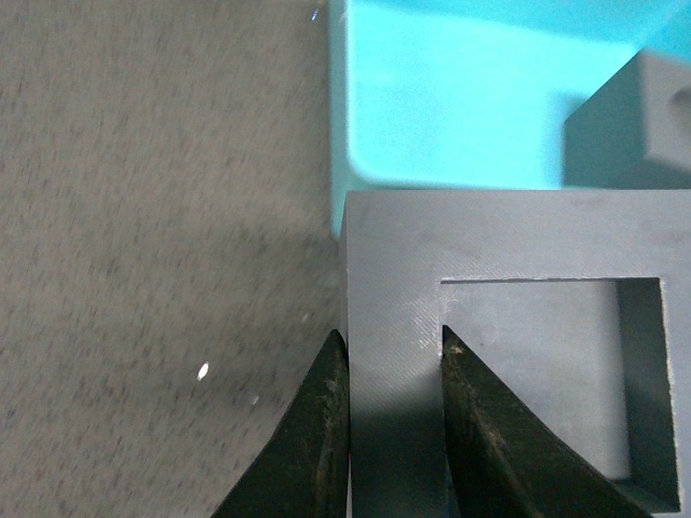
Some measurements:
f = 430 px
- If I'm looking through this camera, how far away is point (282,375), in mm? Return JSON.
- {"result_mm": 251}
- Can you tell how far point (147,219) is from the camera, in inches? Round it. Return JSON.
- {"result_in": 11}
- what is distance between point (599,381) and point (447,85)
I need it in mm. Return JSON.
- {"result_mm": 301}
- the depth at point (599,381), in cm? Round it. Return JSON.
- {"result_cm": 11}
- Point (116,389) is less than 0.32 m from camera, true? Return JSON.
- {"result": true}
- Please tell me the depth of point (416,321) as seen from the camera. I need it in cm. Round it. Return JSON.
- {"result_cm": 9}
